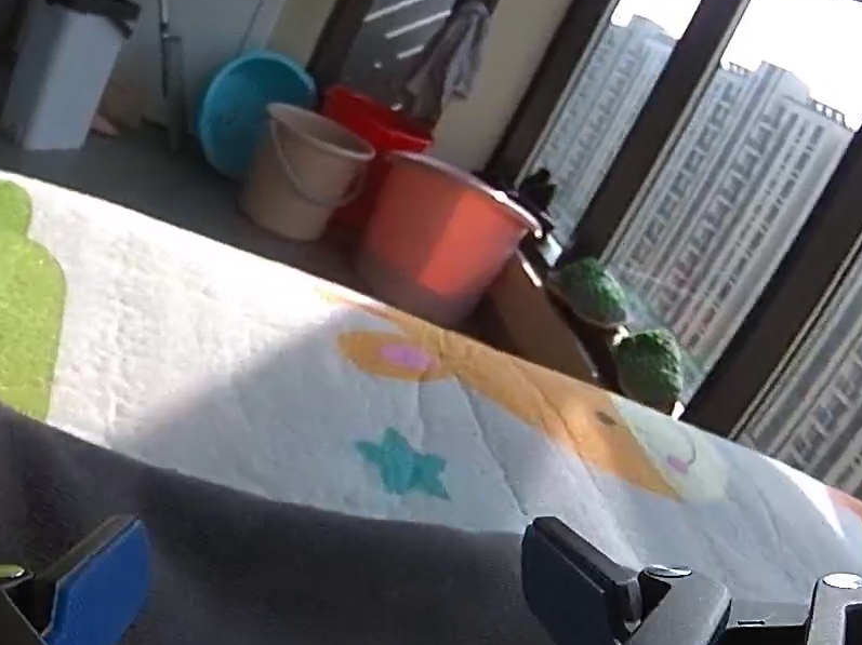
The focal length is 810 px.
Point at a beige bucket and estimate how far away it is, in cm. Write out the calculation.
Location: (314, 166)
Endpoints: (252, 160), (352, 193)
Apparent size = √((352 - 252)² + (193 - 160)²) = 105 px
Physical size ≈ 25.5 cm
Distance = focal length · physical size / apparent size = 810 · 25.5 / 105 = 196.7 cm
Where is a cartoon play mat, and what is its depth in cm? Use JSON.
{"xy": [220, 324], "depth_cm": 37.3}
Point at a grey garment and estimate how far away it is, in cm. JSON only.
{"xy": [243, 549], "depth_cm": 22.2}
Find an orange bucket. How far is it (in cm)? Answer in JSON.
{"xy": [442, 247], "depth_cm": 180.7}
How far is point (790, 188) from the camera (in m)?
1.29
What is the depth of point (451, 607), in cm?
23.7
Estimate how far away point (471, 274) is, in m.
1.87
